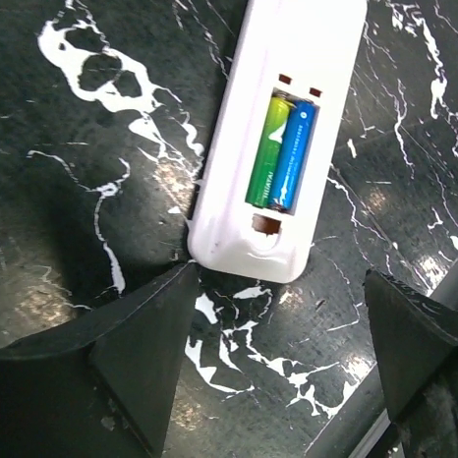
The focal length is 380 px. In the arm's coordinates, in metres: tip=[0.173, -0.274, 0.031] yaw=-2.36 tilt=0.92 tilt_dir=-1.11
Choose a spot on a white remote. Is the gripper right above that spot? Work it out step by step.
White remote: pixel (288, 93)
Going straight down, the gripper lands at: (270, 272)
Error right in the picture ≈ 0.002 m
Error up in the picture ≈ 0.070 m
Picture right, in the arm's axes = (cos(yaw), sin(yaw)) = (cos(-2.36), sin(-2.36)) = (-0.710, -0.704)
Picture up, in the arm's axes = (-sin(yaw), cos(yaw)) = (0.704, -0.710)
Move = error right · picture right + error up · picture up = 0.002 · (-0.710, -0.704) + 0.070 · (0.704, -0.710) = (0.048, -0.051) m
Target = tip + move = (0.173, -0.274) + (0.048, -0.051) = (0.221, -0.325) m
Distance to move = √(0.048² + (-0.051)²) = 0.070 m
Lined up (within 0.02 m)? 0.070 ≥ 0.02, so no
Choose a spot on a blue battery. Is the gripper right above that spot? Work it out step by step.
Blue battery: pixel (292, 154)
Going straight down, the gripper lands at: (270, 272)
Error right in the picture ≈ 0.005 m
Error up in the picture ≈ 0.047 m
Picture right, in the arm's axes = (cos(yaw), sin(yaw)) = (cos(-2.36), sin(-2.36)) = (-0.710, -0.704)
Picture up, in the arm's axes = (-sin(yaw), cos(yaw)) = (0.704, -0.710)
Move = error right · picture right + error up · picture up = 0.005 · (-0.710, -0.704) + 0.047 · (0.704, -0.710) = (0.030, -0.037) m
Target = tip + move = (0.173, -0.274) + (0.030, -0.037) = (0.203, -0.311) m
Distance to move = √(0.030² + (-0.037)²) = 0.048 m
Lined up (within 0.02 m)? 0.048 ≥ 0.02, so no
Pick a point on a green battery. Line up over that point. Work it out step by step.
Green battery: pixel (268, 148)
Going straight down, the gripper lands at: (270, 272)
Error right in the picture ≈ -0.004 m
Error up in the picture ≈ 0.049 m
Picture right, in the arm's axes = (cos(yaw), sin(yaw)) = (cos(-2.36), sin(-2.36)) = (-0.710, -0.704)
Picture up, in the arm's axes = (-sin(yaw), cos(yaw)) = (0.704, -0.710)
Move = error right · picture right + error up · picture up = -0.004 · (-0.710, -0.704) + 0.049 · (0.704, -0.710) = (0.037, -0.032) m
Target = tip + move = (0.173, -0.274) + (0.037, -0.032) = (0.210, -0.306) m
Distance to move = √(0.037² + (-0.032)²) = 0.049 m
Lined up before the move (within 0.02 m)? 0.049 ≥ 0.02, so no
